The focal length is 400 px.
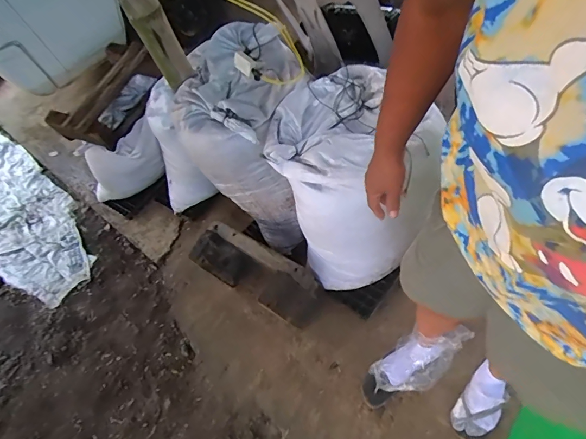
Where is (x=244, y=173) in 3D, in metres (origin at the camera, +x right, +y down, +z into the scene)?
(-0.137, -0.131, 1.126)

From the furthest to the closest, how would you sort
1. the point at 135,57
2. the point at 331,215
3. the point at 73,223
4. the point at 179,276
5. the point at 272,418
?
1. the point at 73,223
2. the point at 179,276
3. the point at 135,57
4. the point at 272,418
5. the point at 331,215

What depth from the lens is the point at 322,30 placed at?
3.847 feet

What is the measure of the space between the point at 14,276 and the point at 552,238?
205.8 centimetres

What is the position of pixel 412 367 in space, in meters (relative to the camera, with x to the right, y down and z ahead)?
(0.324, 0.400, 1.080)

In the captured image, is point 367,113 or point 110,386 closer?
point 367,113

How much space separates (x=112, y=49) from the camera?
142.7cm

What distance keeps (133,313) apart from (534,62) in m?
1.622

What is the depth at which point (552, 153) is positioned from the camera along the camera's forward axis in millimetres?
227

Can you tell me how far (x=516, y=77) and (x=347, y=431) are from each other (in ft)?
3.651

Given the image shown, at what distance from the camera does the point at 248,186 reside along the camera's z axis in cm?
118.5

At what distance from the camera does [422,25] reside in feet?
1.281

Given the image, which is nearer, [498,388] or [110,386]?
[498,388]

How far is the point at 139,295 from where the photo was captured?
1.615 m

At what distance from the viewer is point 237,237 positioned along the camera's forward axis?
49.62 inches

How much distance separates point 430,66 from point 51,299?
1.756 meters

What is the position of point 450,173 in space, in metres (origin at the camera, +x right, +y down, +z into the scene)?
(0.192, -0.057, 0.488)

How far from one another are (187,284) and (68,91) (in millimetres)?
1186

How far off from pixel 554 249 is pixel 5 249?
216.1 centimetres

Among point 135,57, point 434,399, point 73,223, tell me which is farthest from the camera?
point 73,223

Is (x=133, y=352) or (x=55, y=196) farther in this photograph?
(x=55, y=196)

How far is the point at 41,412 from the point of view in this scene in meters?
1.380

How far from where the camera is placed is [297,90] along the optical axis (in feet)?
3.580
